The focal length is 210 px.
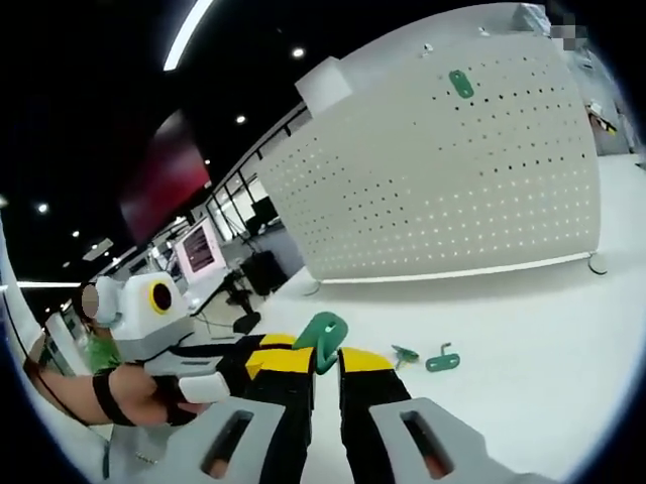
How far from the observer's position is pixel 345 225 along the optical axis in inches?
17.59

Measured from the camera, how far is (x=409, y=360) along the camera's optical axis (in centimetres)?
24.8

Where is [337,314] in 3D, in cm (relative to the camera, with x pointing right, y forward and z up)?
(2.4, 43.4, -13.6)

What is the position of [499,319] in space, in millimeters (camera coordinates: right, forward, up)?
(243, 215, -99)

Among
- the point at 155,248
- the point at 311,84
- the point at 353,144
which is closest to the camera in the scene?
the point at 353,144

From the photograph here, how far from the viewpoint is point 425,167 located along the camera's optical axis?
0.957ft

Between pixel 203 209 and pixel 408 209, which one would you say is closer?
pixel 408 209

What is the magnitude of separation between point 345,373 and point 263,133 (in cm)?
474.7

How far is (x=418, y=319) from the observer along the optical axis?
1.024 feet

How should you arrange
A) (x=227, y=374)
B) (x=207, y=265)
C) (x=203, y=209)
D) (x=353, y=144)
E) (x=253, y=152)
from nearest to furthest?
(x=227, y=374), (x=353, y=144), (x=207, y=265), (x=253, y=152), (x=203, y=209)

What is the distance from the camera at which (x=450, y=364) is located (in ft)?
0.653

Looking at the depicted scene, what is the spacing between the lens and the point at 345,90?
208.1 centimetres

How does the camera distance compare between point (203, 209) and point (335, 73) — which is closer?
point (335, 73)

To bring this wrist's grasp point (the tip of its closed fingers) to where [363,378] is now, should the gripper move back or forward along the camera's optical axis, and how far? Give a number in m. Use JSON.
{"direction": "back", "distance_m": 0.055}

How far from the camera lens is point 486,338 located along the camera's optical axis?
0.675 feet

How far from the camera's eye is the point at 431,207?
0.320m

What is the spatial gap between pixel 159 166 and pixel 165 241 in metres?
6.073

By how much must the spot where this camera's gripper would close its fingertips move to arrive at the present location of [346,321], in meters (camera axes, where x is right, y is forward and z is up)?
(0.028, 0.271, -0.085)

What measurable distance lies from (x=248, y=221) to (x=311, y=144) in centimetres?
274.2

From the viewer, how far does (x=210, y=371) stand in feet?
0.329

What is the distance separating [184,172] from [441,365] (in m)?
0.835

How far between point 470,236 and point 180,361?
0.408 m

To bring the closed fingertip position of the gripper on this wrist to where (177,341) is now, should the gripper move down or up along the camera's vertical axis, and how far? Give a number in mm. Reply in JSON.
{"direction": "down", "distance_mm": 23}

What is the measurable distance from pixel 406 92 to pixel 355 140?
12.6 cm

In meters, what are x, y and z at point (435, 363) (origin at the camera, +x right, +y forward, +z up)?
(0.133, 0.208, -0.139)

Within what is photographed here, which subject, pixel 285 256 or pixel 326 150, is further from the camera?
pixel 285 256

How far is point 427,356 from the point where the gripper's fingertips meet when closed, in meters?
0.189
